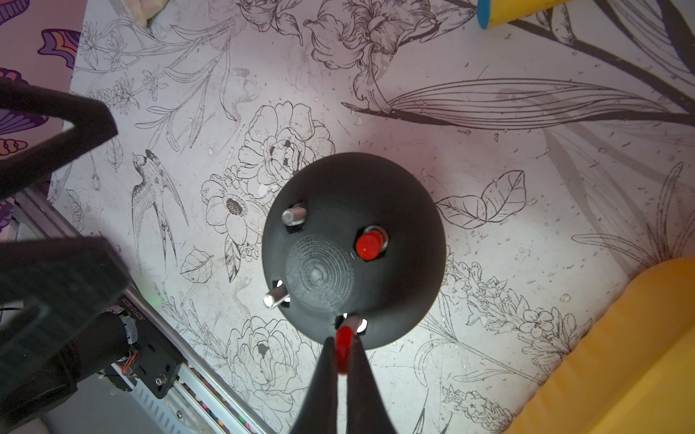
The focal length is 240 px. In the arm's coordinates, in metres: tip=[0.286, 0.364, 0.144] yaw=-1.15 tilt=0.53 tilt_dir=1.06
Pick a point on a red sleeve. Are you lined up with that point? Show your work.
Red sleeve: pixel (343, 347)
Going straight down, the gripper lands at: (354, 331)
Offset right in the image ≈ 0.001 m
Offset up in the image ≈ 0.003 m
Image right, in the arm's axes = (cos(yaw), sin(yaw)) = (cos(-1.15), sin(-1.15)) = (0.408, -0.913)
Image up, in the arm's axes = (-sin(yaw), cos(yaw)) = (0.913, 0.408)
Move = offset right × image right + offset up × image up = 0.001 × (0.408, -0.913) + 0.003 × (0.913, 0.408) = (0.003, 0.000) m
New position = tip + move = (0.286, 0.364) + (0.003, 0.000) = (0.289, 0.364) m
Length of the move = √(0.003² + 0.000²) = 0.003 m
Lined up (within 0.02 m)? 0.003 < 0.02, so yes
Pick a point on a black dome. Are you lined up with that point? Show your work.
Black dome: pixel (394, 187)
Going straight down, the gripper lands at: (354, 331)
Offset right in the image ≈ 0.014 m
Offset up in the image ≈ 0.061 m
Image right, in the arm's axes = (cos(yaw), sin(yaw)) = (cos(-1.15), sin(-1.15)) = (0.408, -0.913)
Image up, in the arm's axes = (-sin(yaw), cos(yaw)) = (0.913, 0.408)
Move = offset right × image right + offset up × image up = 0.014 × (0.408, -0.913) + 0.061 × (0.913, 0.408) = (0.061, 0.012) m
New position = tip + move = (0.286, 0.364) + (0.061, 0.012) = (0.347, 0.376) m
Length of the move = √(0.061² + 0.012²) = 0.062 m
Lined up (within 0.02 m)? 0.062 ≥ 0.02, so no
